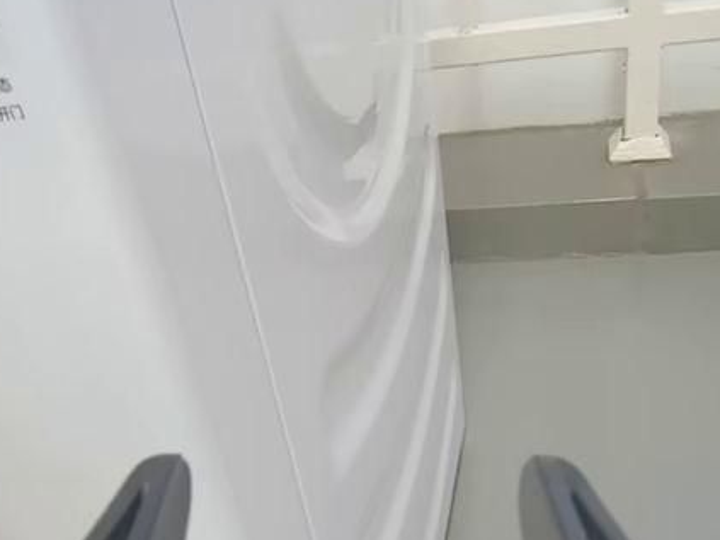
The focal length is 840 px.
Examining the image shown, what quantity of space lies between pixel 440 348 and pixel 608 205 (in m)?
0.413

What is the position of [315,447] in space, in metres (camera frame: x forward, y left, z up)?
(0.324, 0.017, -0.072)

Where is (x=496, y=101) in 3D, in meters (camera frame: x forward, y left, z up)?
(1.036, -0.166, 0.198)

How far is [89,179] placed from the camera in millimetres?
196

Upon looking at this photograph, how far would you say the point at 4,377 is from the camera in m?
0.236

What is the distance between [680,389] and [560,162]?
1.130 ft

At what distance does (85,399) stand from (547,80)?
2.865 ft

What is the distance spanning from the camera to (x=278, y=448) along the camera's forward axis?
11.31 inches

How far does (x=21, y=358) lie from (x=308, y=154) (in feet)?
0.451

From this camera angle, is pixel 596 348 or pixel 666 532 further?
pixel 596 348

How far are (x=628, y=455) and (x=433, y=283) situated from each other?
0.254 metres

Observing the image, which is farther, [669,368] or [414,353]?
[669,368]

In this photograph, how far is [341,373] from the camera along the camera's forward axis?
363 mm

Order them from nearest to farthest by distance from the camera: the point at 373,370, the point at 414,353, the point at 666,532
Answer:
the point at 373,370 → the point at 414,353 → the point at 666,532

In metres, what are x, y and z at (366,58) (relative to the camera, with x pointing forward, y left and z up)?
(0.408, -0.004, 0.098)

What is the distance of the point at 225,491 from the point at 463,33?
78.0 cm

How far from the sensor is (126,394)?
228mm

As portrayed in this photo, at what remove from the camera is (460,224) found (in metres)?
0.954

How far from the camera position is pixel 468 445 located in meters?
0.726

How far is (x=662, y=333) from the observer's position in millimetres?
834

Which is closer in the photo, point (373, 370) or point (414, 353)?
point (373, 370)

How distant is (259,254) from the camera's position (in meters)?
0.276

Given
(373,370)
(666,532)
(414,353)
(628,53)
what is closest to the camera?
(373,370)
